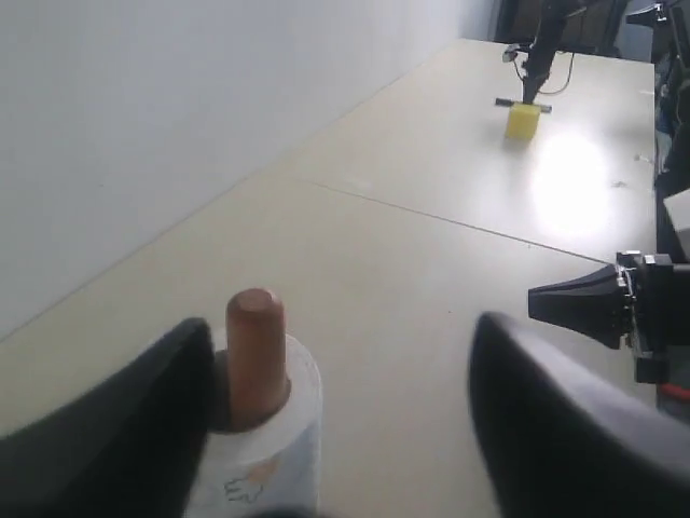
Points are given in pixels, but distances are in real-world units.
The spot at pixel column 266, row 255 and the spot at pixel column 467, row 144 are 59.7 centimeters apart.
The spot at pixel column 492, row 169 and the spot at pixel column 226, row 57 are 55.3 centimeters apart.
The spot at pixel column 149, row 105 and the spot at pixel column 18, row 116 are 18.4 centimeters apart.
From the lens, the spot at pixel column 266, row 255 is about 80.2 centimeters away.
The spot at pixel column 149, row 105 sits 73.2 centimeters from the camera.
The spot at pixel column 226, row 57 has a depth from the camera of 84.9 centimeters.
